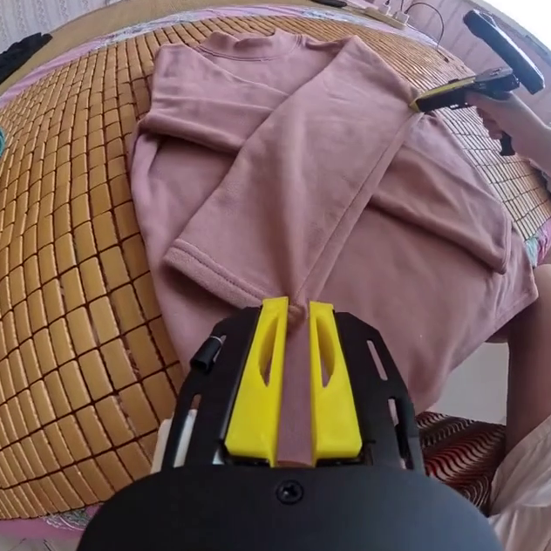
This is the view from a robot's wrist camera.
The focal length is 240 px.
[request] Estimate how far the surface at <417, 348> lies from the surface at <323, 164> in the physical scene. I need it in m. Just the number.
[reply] 0.233
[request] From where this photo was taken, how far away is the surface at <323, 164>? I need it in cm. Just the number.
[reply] 27.6
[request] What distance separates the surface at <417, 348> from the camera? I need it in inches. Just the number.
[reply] 8.7
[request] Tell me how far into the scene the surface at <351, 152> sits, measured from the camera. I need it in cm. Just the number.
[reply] 28.9
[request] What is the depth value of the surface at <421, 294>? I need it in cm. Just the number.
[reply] 23.9
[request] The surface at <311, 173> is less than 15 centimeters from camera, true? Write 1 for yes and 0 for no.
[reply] 0
